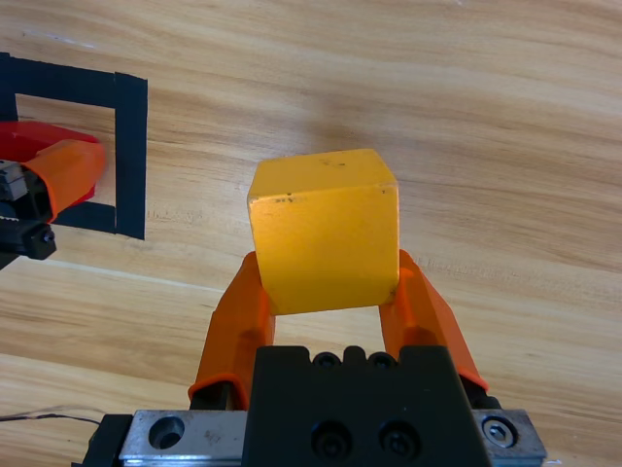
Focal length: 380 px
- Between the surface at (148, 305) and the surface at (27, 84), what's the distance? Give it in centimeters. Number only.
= 15.9
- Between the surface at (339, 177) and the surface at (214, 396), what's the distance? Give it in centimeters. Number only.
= 6.9
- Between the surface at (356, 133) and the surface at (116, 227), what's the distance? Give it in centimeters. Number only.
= 17.1
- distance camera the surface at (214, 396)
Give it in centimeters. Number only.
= 8.8
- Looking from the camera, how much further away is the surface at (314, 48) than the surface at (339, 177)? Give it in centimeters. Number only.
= 9.5
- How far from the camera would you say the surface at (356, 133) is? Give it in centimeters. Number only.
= 22.6
